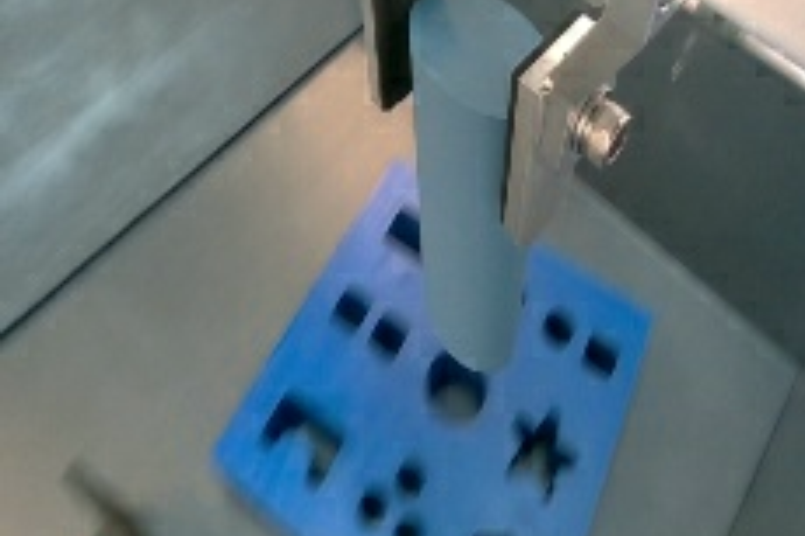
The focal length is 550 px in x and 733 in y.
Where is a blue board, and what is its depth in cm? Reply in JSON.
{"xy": [460, 506], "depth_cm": 34.8}
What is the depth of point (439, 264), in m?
0.16
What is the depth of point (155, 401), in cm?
42.7
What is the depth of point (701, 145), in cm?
43.5
